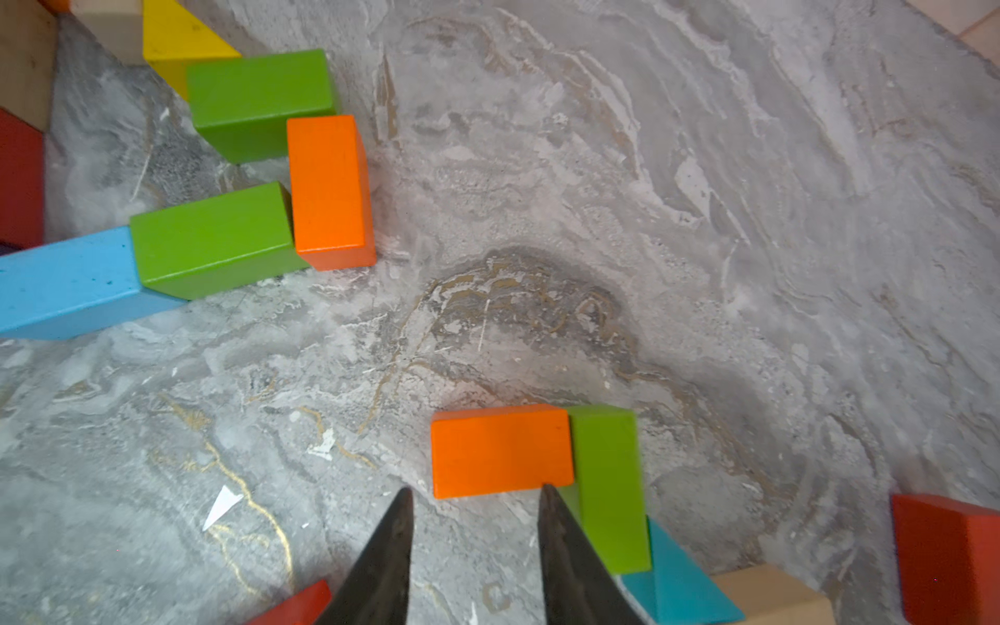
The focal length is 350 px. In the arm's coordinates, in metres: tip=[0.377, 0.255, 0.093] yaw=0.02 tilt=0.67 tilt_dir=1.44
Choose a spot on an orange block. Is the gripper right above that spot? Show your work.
Orange block: pixel (498, 450)
Going straight down, the gripper lands at: (467, 465)
Gap right in the picture: about 0.012 m
Gap up in the picture: about 0.006 m
Picture right, in the arm's axes = (cos(yaw), sin(yaw)) = (cos(0.02), sin(0.02)) = (1.000, 0.020)
Picture up, in the arm's axes = (-sin(yaw), cos(yaw)) = (-0.020, 1.000)
Move = gap right * picture right + gap up * picture up = 0.012 * (1.000, 0.020) + 0.006 * (-0.020, 1.000) = (0.012, 0.006) m
New position = tip + move = (0.377, 0.255) + (0.012, 0.006) = (0.389, 0.261) m
Length of the move = sqrt(0.012^2 + 0.006^2) = 0.013 m
Lined up (within 0.02 m)? 0.013 < 0.02, so yes
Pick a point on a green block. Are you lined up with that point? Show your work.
Green block: pixel (210, 246)
Going straight down, the gripper lands at: (467, 465)
Gap right in the picture: about -0.109 m
Gap up in the picture: about 0.083 m
Picture right, in the arm's axes = (cos(yaw), sin(yaw)) = (cos(0.02), sin(0.02)) = (1.000, 0.020)
Picture up, in the arm's axes = (-sin(yaw), cos(yaw)) = (-0.020, 1.000)
Move = gap right * picture right + gap up * picture up = -0.109 * (1.000, 0.020) + 0.083 * (-0.020, 1.000) = (-0.111, 0.081) m
New position = tip + move = (0.377, 0.255) + (-0.111, 0.081) = (0.266, 0.336) m
Length of the move = sqrt((-0.111)^2 + 0.081^2) = 0.137 m
Lined up (within 0.02 m)? 0.137 >= 0.02, so no
